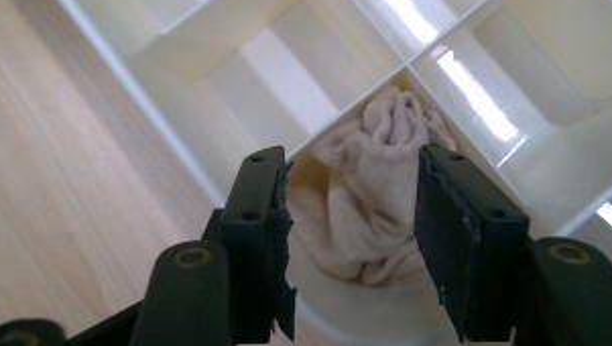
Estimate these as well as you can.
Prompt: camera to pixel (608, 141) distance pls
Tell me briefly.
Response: Pixel (608, 141) appears at a camera distance of 14.3 cm.

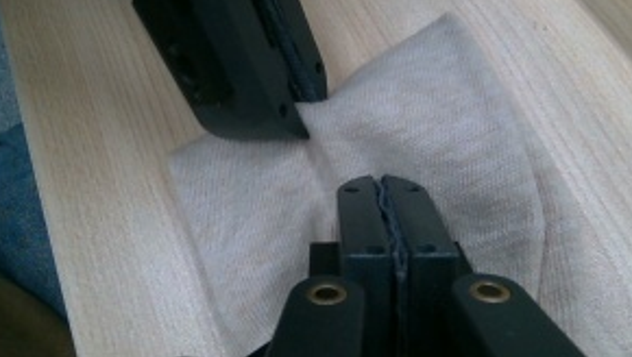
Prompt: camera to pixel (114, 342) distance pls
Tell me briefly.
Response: Pixel (114, 342) appears at a camera distance of 12.0 cm.

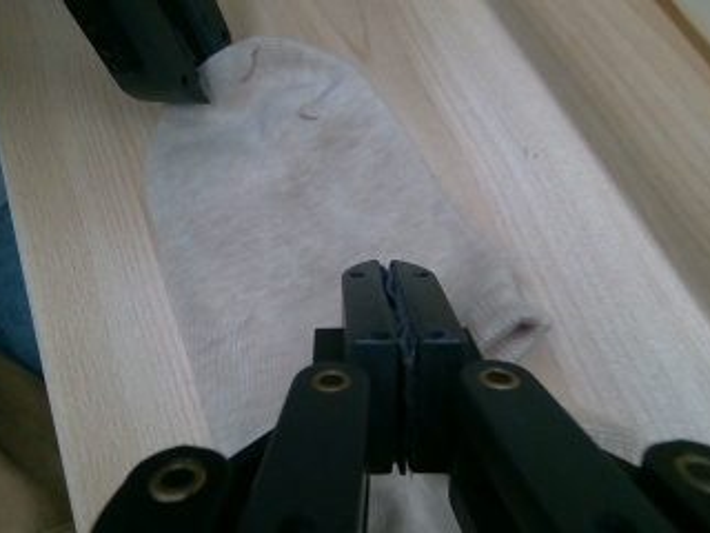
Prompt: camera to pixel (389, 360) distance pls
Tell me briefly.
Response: Pixel (389, 360) appears at a camera distance of 6.8 cm.

